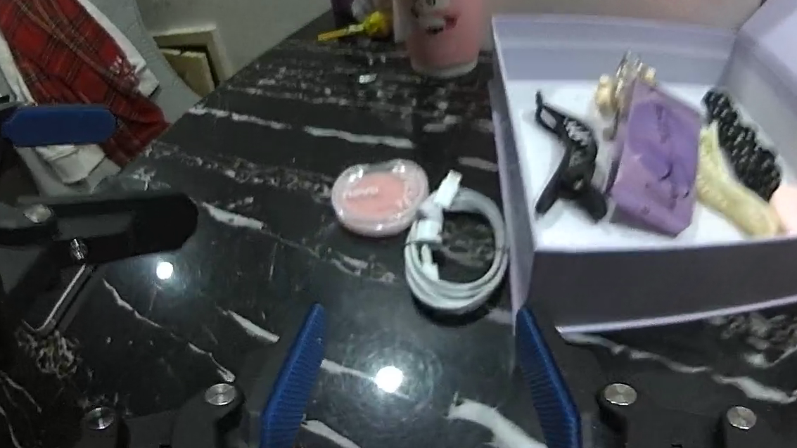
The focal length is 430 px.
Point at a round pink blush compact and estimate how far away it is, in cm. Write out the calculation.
Location: (379, 199)
Edge pixels: (332, 206), (428, 193)
Apparent span = sqrt((428 - 332)^2 + (206 - 193)^2) = 97 px
Physical span ≈ 5.5 cm
Distance = focal length * physical span / apparent span = 430 * 5.5 / 97 = 24.4 cm
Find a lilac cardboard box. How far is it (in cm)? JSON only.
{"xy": [677, 276], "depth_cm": 15.0}
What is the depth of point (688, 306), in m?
0.166
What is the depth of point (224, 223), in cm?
25.2
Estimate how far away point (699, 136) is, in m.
0.222
